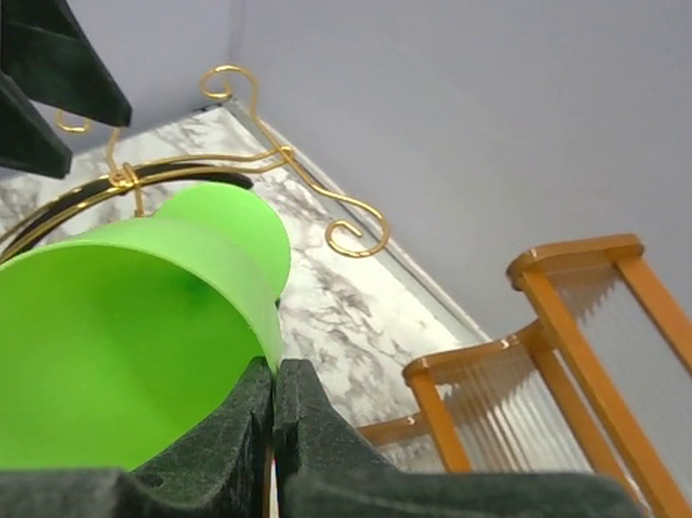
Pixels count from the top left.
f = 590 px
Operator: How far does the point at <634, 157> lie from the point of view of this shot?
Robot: 52.8 centimetres
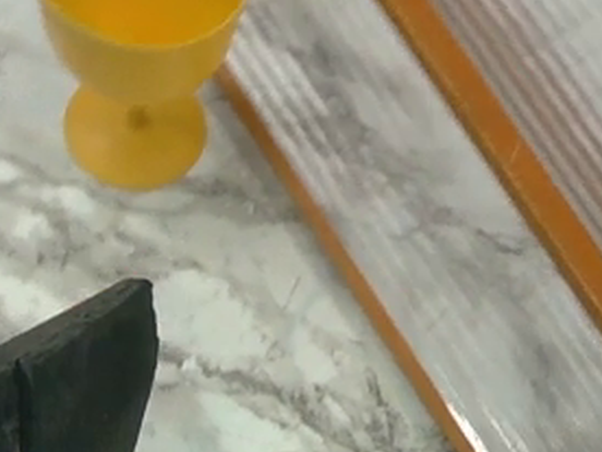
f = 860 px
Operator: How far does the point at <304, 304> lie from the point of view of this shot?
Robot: 47.9 centimetres
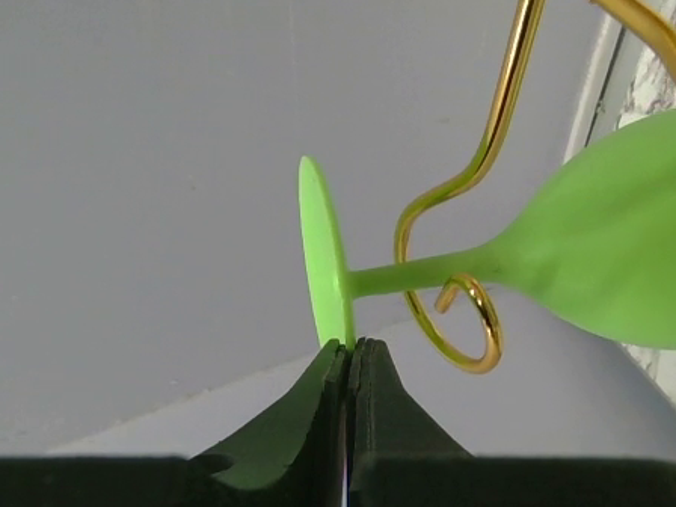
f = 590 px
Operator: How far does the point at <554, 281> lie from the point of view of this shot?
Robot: 14.7 centimetres
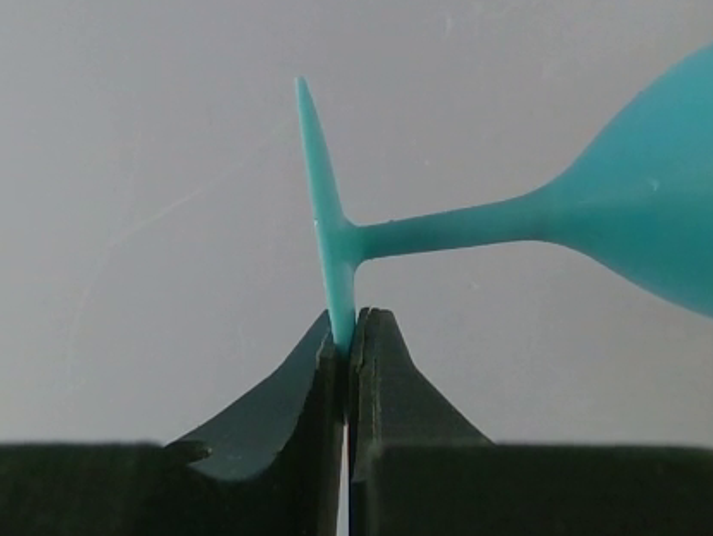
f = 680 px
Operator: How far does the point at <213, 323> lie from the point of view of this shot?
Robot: 35.2 centimetres
